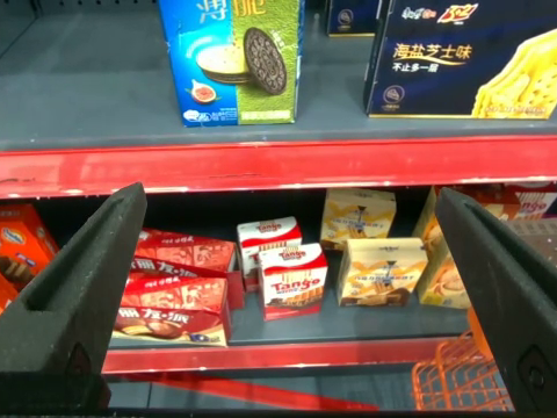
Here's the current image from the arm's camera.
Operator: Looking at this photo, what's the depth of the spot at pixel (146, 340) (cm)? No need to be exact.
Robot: 47
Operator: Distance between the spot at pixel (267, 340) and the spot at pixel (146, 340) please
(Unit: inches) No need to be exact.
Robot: 6
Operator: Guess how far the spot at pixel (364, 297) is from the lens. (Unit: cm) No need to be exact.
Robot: 51
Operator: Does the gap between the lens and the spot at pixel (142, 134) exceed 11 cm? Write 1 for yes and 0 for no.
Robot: 1
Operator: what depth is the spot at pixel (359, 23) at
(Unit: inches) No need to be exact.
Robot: 15
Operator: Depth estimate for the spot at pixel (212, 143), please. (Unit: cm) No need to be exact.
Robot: 27
